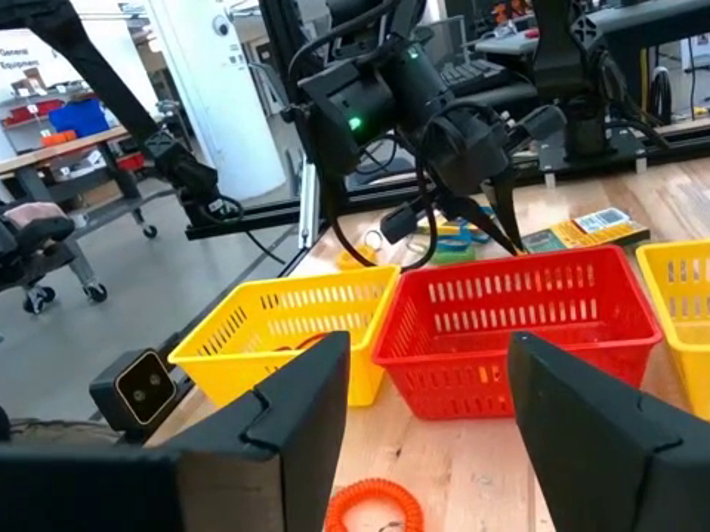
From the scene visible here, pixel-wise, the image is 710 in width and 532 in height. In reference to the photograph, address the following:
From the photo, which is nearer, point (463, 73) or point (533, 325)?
point (533, 325)

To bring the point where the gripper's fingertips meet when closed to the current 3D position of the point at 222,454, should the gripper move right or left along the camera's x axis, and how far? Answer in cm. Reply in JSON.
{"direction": "left", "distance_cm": 2.9}

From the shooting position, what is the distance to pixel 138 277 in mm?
3463

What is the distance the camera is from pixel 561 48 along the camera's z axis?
0.536 m

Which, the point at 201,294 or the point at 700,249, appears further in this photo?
the point at 201,294

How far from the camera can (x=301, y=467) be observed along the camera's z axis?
0.068 meters

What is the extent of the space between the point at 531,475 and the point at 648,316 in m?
0.101

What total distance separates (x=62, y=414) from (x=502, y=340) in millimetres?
2233

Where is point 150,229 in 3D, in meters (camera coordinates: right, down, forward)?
(-1.765, -0.313, 4.255)

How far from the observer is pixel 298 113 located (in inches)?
14.73

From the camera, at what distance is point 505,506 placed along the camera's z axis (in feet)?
0.756

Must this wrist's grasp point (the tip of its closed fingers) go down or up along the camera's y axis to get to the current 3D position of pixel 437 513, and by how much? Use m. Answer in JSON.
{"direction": "down", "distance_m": 0.106}

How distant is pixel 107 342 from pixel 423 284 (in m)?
2.640

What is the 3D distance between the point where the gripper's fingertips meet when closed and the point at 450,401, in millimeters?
185

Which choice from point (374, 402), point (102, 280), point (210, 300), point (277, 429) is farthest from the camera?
point (102, 280)

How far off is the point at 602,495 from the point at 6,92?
584.9 centimetres

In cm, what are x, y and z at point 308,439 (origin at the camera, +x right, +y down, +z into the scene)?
(-0.7, 2.6, 7.2)

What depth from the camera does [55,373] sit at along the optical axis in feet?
7.983

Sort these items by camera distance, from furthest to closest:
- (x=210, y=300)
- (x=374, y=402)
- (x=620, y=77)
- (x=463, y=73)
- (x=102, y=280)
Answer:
1. (x=102, y=280)
2. (x=210, y=300)
3. (x=463, y=73)
4. (x=620, y=77)
5. (x=374, y=402)

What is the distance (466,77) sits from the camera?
1077mm

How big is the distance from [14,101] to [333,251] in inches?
211.64

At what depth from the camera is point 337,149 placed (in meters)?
0.371

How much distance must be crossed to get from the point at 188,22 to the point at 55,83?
224.7 cm

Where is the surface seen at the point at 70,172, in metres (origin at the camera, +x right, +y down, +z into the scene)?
(-2.120, -0.701, 3.695)

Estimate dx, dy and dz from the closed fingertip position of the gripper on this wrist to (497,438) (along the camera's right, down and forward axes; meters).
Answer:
(0.064, 0.079, 0.160)

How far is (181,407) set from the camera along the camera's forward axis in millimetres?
386
